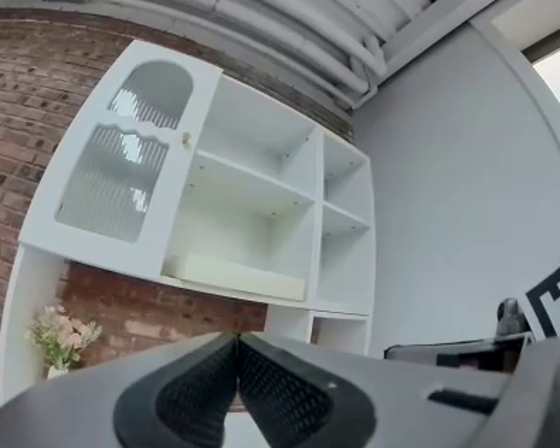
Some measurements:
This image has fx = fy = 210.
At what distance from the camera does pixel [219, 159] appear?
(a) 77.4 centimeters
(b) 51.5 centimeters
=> b
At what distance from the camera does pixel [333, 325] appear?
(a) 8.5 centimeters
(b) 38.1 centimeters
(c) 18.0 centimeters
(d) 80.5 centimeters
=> d
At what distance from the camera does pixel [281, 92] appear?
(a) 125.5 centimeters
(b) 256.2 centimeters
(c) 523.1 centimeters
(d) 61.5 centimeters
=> a
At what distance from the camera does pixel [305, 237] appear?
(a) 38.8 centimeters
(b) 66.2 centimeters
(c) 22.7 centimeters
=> b
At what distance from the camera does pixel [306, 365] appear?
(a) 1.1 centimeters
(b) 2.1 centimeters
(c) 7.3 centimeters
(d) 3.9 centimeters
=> c
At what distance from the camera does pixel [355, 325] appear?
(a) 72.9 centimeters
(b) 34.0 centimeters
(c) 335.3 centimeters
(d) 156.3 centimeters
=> a
